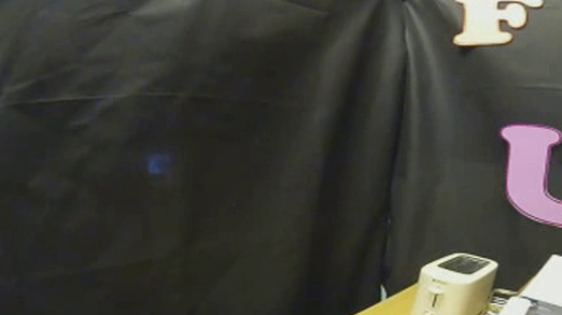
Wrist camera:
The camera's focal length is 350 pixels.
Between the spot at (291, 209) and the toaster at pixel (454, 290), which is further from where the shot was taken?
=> That would be the spot at (291, 209).
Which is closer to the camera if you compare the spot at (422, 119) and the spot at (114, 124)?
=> That's the spot at (114, 124).
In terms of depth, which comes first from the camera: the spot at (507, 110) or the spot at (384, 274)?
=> I'd say the spot at (507, 110).
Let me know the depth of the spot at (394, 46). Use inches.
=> 37.4 inches or so.
